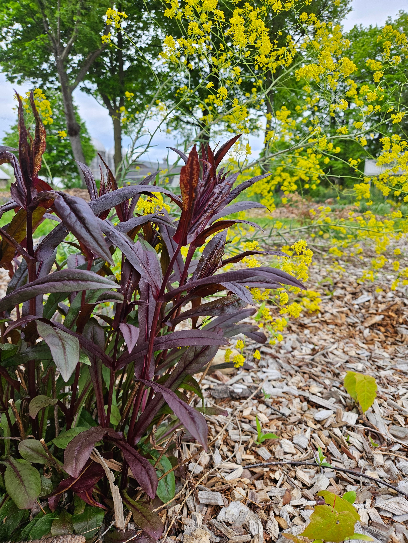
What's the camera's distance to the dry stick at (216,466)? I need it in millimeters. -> 546 mm
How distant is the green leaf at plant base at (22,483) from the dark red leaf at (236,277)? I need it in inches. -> 10.2 in
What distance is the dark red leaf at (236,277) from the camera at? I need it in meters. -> 0.334 m
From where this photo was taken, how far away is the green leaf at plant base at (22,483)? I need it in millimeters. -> 367 mm
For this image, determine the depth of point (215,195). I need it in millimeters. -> 327 mm
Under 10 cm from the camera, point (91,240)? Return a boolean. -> false
